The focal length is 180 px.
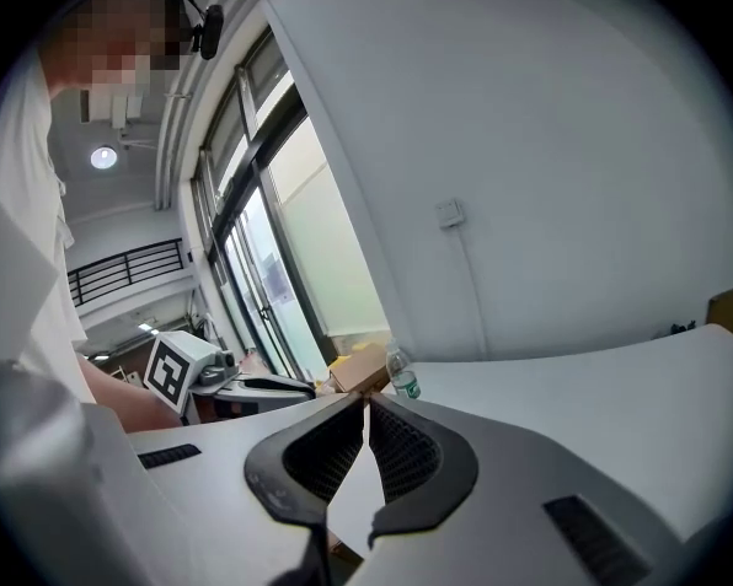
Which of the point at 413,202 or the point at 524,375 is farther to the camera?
the point at 413,202

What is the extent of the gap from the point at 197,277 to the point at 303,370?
256.7cm

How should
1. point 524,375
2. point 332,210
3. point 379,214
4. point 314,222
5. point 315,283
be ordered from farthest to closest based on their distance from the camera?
point 315,283
point 314,222
point 332,210
point 379,214
point 524,375

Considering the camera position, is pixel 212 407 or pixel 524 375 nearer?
pixel 212 407

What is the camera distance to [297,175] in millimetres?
1272

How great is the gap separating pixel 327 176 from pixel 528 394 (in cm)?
142.3

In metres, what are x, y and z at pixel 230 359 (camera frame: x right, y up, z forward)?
(-0.183, -0.088, 0.210)

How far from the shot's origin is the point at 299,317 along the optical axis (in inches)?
65.65

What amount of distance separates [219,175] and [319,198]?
215.7 cm

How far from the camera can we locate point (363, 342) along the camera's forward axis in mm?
1336

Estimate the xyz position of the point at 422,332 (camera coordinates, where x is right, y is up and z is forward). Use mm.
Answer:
(227, -159, 727)

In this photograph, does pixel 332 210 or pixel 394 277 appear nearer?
pixel 394 277

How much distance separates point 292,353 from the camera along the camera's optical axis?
1.964m

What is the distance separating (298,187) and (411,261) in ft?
3.746

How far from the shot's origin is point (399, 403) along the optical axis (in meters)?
0.093

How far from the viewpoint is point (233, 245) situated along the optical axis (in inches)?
78.41

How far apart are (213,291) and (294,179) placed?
2.629 meters

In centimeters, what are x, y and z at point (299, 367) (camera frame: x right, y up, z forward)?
(-76.9, -85.7, 197.7)

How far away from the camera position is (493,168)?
17.34 inches

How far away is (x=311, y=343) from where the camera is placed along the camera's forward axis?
1.689 m

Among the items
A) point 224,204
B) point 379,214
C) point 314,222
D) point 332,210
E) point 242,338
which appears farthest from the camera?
point 242,338

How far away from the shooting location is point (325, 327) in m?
1.532

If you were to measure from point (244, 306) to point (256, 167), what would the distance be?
69.51 inches
